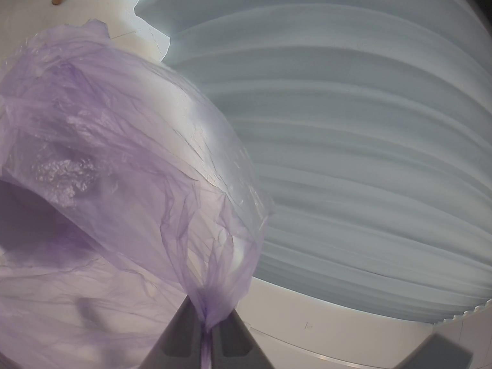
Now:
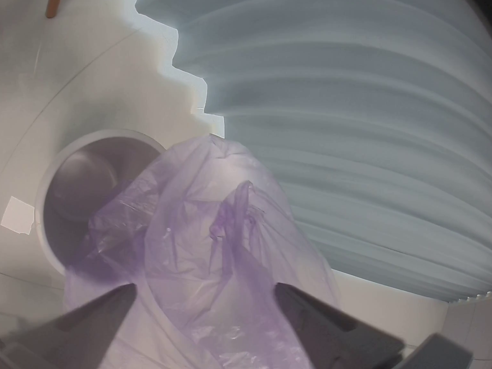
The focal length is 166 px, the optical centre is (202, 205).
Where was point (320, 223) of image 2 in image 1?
[298, 246]
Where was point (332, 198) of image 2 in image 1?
[311, 219]
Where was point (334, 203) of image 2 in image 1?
[313, 224]
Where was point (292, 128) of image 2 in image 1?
[271, 141]
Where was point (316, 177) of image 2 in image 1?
[295, 194]
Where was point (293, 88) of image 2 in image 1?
[273, 97]
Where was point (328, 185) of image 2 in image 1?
[307, 203]
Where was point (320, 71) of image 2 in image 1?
[301, 81]
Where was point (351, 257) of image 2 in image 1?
[330, 283]
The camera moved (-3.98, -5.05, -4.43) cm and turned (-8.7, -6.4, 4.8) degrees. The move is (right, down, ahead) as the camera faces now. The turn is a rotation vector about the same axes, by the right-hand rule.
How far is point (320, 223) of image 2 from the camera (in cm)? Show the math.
In image 1: (298, 246)
Lens distortion: too large to triangulate
Estimated depth: about 87.1 cm
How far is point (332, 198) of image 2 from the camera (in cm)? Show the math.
In image 1: (311, 219)
Lens distortion: too large to triangulate
Estimated depth: about 67.9 cm
